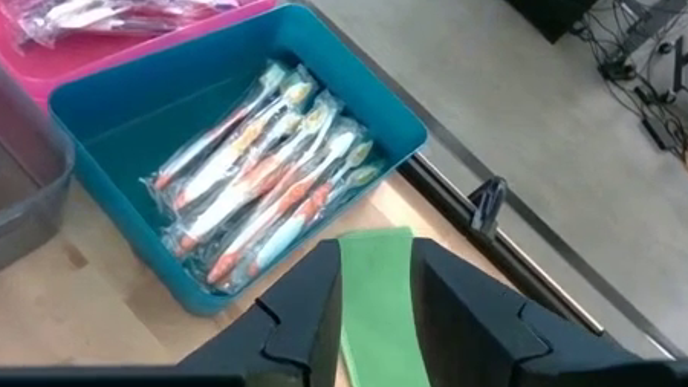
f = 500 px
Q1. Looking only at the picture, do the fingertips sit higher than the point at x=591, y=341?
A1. yes

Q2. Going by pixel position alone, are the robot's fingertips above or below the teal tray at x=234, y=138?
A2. below

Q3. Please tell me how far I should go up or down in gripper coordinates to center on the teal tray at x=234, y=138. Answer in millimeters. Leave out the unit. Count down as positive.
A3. 58

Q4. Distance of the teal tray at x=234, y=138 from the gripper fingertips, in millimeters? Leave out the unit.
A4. 323

